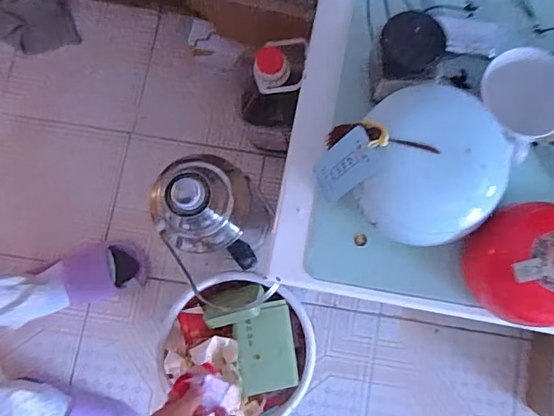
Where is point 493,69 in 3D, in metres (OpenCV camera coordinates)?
(0.256, -0.164, 0.526)

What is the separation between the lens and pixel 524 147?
508 mm

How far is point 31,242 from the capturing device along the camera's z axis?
1.03 meters

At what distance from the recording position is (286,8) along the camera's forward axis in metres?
0.70

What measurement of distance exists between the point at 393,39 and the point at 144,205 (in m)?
0.70

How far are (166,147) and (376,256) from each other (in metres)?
0.65

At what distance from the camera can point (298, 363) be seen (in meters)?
0.74

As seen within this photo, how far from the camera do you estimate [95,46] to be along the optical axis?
3.569ft

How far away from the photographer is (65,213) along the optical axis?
1.04 m

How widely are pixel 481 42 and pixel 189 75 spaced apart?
679 millimetres

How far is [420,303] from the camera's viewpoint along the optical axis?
0.55m

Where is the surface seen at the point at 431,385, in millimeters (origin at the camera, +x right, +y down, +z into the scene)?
(311, 357, 930)

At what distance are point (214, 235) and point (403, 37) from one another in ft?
1.26

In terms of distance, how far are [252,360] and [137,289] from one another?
15.02 inches

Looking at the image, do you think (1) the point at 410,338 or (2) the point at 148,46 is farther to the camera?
(2) the point at 148,46

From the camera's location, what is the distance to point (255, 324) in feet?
2.37

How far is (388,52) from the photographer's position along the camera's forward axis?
0.50m

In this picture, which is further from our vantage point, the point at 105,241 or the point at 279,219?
the point at 105,241

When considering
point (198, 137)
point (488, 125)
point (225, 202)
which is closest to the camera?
point (488, 125)

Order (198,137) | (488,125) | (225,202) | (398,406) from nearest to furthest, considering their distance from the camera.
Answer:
(488,125), (225,202), (398,406), (198,137)

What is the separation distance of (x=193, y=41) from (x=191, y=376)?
619 millimetres

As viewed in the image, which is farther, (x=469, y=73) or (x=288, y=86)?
(x=288, y=86)

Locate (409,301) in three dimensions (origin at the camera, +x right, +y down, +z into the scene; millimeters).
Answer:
(161, 113, 556)
